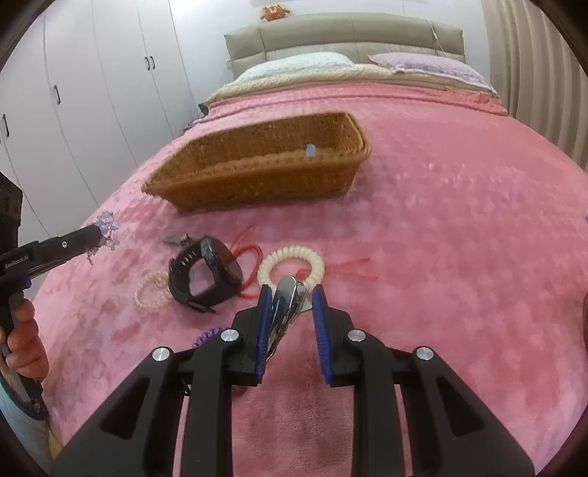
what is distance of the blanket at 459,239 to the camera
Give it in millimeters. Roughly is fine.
Around 174 millimeters.
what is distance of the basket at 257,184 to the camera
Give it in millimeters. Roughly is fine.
Around 236 millimeters.
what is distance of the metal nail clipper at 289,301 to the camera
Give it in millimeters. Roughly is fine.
Around 115 millimeters.
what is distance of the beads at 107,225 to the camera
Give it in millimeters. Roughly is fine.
Around 160 millimeters.
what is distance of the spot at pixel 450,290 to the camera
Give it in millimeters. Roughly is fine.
Around 141 millimeters.
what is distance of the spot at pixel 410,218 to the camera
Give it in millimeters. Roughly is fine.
Around 206 millimeters.
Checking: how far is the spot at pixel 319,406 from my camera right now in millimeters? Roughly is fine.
Around 105 millimeters.
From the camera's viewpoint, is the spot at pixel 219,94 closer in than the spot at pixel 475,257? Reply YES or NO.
NO.
